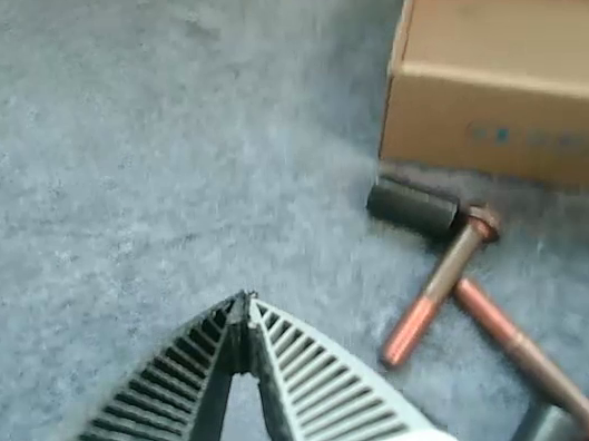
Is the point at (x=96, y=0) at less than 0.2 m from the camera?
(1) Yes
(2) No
2
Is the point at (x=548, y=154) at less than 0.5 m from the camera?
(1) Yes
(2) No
1
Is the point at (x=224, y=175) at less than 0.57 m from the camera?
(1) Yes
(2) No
1
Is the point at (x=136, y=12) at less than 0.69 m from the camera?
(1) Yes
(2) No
1
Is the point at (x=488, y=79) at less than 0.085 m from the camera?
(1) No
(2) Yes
1
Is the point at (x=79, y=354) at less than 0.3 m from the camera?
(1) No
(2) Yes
2
